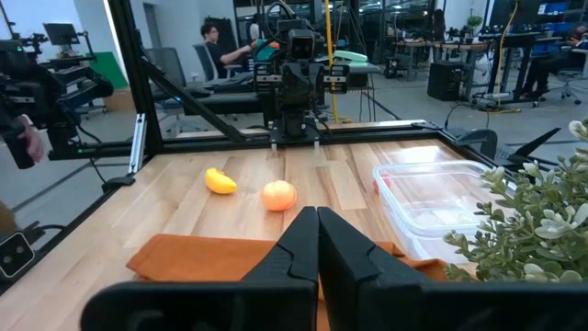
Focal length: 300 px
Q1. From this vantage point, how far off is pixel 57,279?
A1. The depth is 367 mm.

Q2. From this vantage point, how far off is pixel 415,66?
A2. The depth is 5143 mm.

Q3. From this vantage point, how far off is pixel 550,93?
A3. The depth is 4741 mm.

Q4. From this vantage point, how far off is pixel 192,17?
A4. The depth is 4247 mm.

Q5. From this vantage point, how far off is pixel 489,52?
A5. The depth is 4605 mm.

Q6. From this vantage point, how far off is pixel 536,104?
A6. The depth is 4404 mm.

